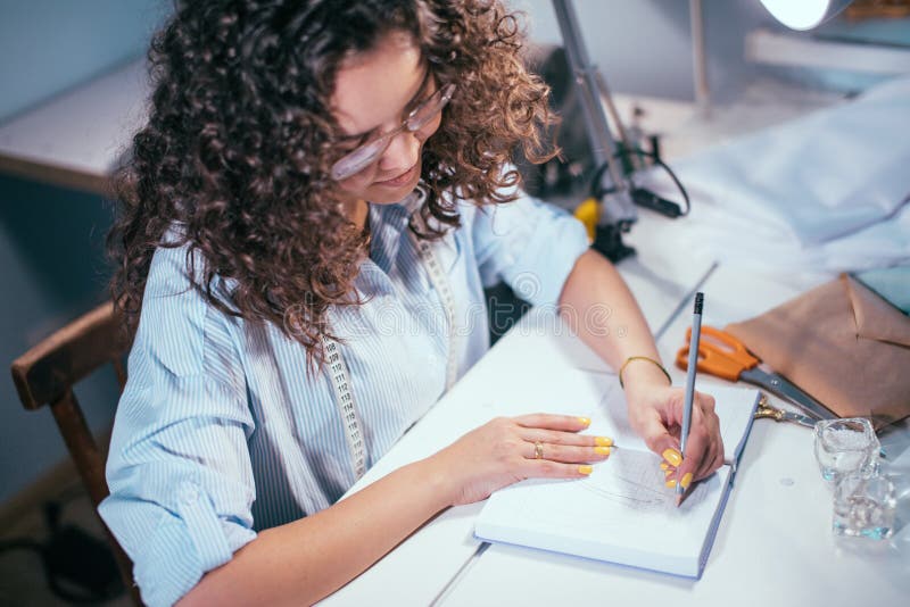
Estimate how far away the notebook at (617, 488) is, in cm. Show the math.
Edge pixels: (474, 536), (758, 391)
True size across the line of sight ≈ 33.6 cm
Size in the image = √((758 − 474)² + (536 − 391)²) = 319 px
Focal length ≈ 840 px
Distance = focal length × true size ÷ size in the image = 840 × 33.6 ÷ 319 = 88.5 cm
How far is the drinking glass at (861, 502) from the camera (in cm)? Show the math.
Edge pixels: (864, 472), (864, 538)
True size across the line of sight ≈ 6.6 cm
Size in the image = 538 − 472 = 66 px
Distance = focal length × true size ÷ size in the image = 840 × 6.6 ÷ 66 = 84.0 cm
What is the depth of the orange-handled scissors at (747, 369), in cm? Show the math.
Edge pixels: (676, 356), (837, 416)
True size across the line of sight ≈ 22.2 cm
Size in the image = √((837 − 676)² + (416 − 356)²) = 172 px
Distance = focal length × true size ÷ size in the image = 840 × 22.2 ÷ 172 = 108.4 cm
